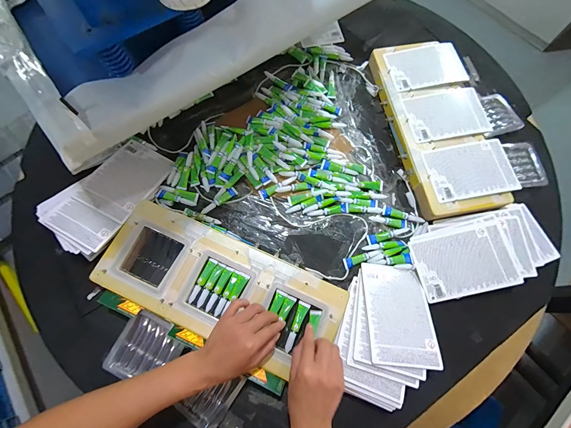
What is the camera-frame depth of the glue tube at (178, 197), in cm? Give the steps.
Edges: (156, 194), (196, 203)
Physical size parallel to the image plane ≈ 8.4 cm
Apparent size = √((196 − 156)² + (203 − 194)²) = 41 px
Focal length ≈ 280 px
Distance from the camera = focal length × physical size / apparent size = 280 × 8.4 / 41 = 57.4 cm
